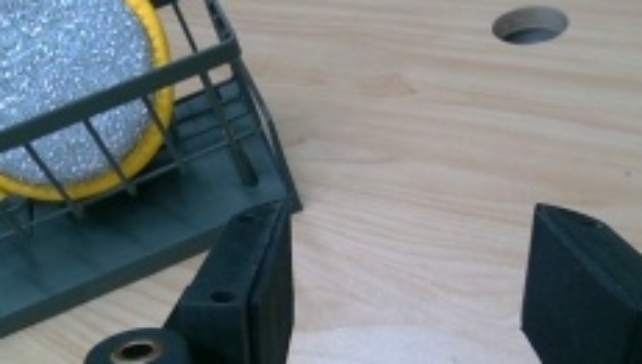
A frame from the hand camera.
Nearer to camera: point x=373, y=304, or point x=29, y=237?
point x=373, y=304
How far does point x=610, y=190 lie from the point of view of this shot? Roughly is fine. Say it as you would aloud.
twenty-nine centimetres
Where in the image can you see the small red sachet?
small red sachet not found
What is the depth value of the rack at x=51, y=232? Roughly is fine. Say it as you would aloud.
thirty-four centimetres
